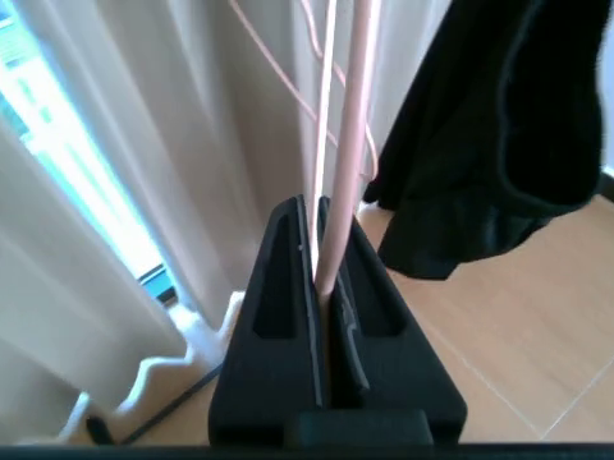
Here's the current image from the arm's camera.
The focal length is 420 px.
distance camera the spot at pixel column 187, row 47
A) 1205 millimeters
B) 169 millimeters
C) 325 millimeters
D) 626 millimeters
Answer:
D
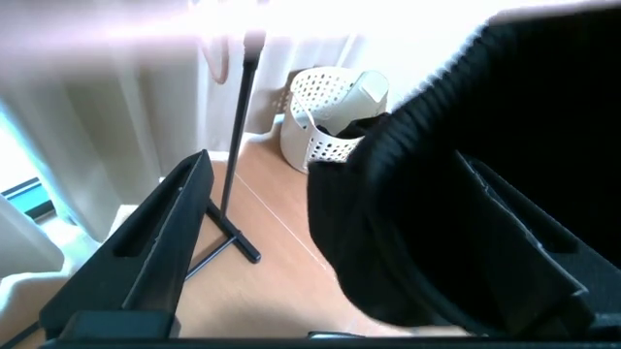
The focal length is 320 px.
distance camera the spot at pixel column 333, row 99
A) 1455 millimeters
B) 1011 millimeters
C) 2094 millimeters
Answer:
A
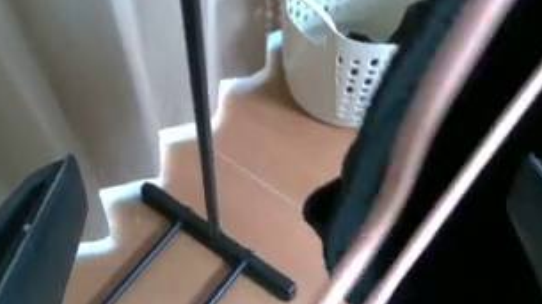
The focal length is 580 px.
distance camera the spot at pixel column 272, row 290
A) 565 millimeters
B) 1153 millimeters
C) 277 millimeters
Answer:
B
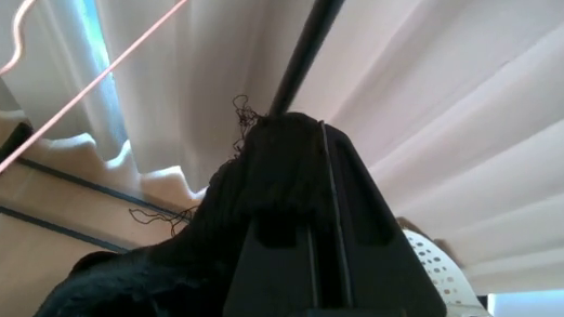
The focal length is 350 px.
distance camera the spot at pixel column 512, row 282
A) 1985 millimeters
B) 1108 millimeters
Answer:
B
